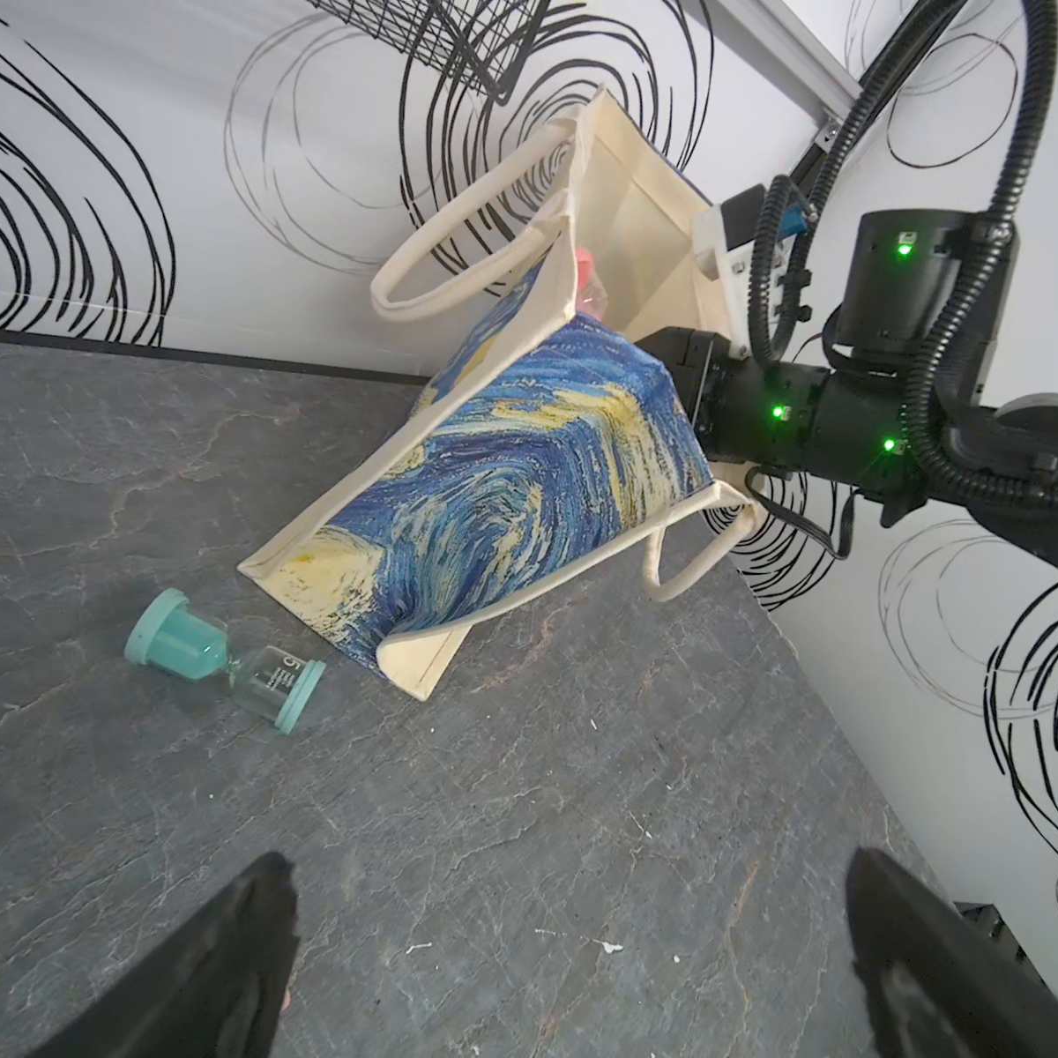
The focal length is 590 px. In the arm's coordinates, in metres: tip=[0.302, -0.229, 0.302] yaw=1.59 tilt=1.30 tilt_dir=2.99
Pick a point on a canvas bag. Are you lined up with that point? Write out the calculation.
Canvas bag: pixel (532, 486)
Spot straight below the gripper: below the picture
Offset right in the picture ≈ 0.050 m
Offset up in the picture ≈ 0.237 m
Picture right, in the arm's axes = (cos(yaw), sin(yaw)) = (cos(1.59), sin(1.59)) = (-0.019, 1.000)
Picture up, in the arm's axes = (-sin(yaw), cos(yaw)) = (-1.000, -0.019)
Move = offset right * picture right + offset up * picture up = 0.050 * (-0.019, 1.000) + 0.237 * (-1.000, -0.019) = (-0.238, 0.045) m
New position = tip + move = (0.302, -0.229) + (-0.238, 0.045) = (0.064, -0.184) m
Length of the move = sqrt((-0.238)^2 + 0.045^2) = 0.242 m
Lined up (within 0.02 m)? 0.242 >= 0.02, so no
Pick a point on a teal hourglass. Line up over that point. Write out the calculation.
Teal hourglass: pixel (227, 659)
Spot straight below the gripper: below the picture
Offset right in the picture ≈ -0.072 m
Offset up in the picture ≈ 0.180 m
Picture right, in the arm's axes = (cos(yaw), sin(yaw)) = (cos(1.59), sin(1.59)) = (-0.019, 1.000)
Picture up, in the arm's axes = (-sin(yaw), cos(yaw)) = (-1.000, -0.019)
Move = offset right * picture right + offset up * picture up = -0.072 * (-0.019, 1.000) + 0.180 * (-1.000, -0.019) = (-0.179, -0.075) m
New position = tip + move = (0.302, -0.229) + (-0.179, -0.075) = (0.123, -0.304) m
Length of the move = sqrt((-0.179)^2 + (-0.075)^2) = 0.194 m
Lined up before moving (within 0.02 m)? 0.194 >= 0.02, so no
